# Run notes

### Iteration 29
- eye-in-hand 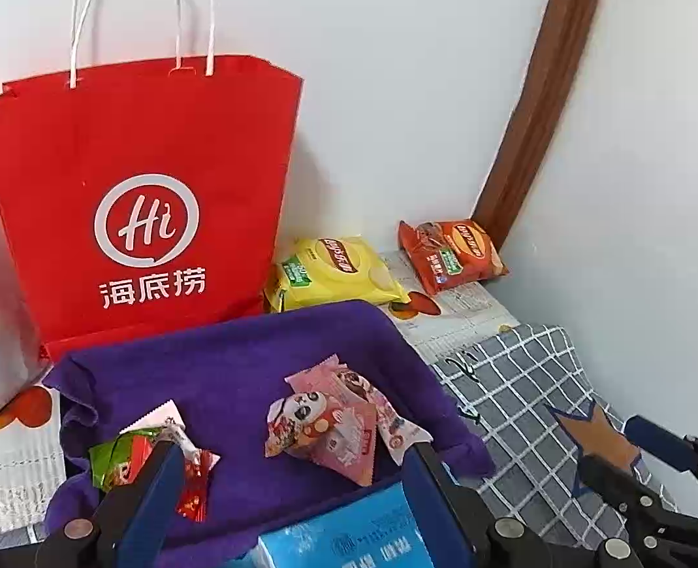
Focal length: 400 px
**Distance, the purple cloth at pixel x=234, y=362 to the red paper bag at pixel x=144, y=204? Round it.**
18 cm.


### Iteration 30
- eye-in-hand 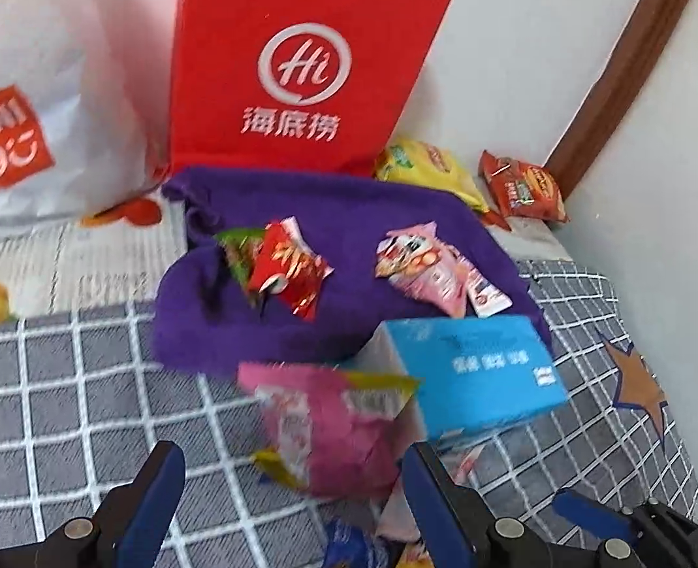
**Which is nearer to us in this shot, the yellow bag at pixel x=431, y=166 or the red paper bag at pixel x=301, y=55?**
The red paper bag.

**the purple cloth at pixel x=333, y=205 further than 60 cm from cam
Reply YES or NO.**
NO.

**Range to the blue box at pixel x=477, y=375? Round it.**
26 cm.


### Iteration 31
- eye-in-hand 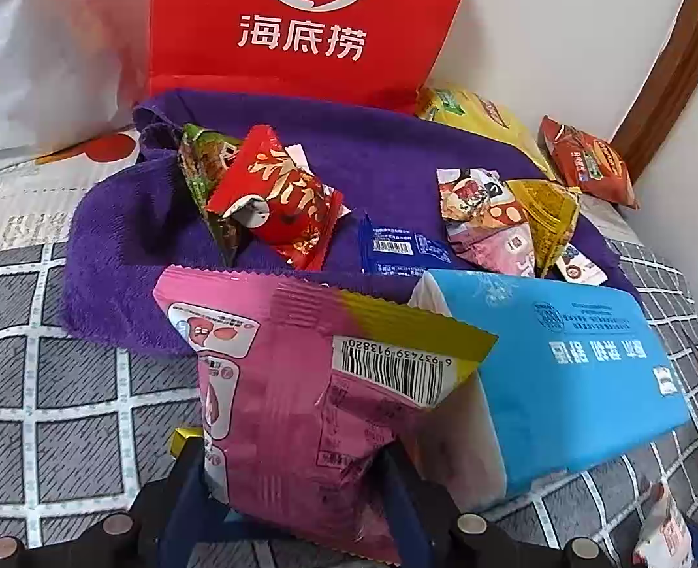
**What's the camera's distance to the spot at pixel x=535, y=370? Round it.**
13 cm.

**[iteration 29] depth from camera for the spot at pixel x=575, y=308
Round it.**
61 cm.

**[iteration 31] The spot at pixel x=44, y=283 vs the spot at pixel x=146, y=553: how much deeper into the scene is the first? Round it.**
9 cm.

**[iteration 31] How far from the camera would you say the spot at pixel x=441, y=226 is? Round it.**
27 cm.

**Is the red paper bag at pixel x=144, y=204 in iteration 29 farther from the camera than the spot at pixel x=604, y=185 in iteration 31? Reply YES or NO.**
NO.

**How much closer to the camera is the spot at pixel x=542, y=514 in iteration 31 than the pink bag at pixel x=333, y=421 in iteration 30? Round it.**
5 cm.

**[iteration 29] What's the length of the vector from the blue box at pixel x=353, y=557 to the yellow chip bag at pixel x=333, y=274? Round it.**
32 cm.

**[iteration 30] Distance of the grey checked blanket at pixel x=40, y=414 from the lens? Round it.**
19 cm.

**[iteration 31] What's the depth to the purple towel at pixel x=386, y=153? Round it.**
33 cm.

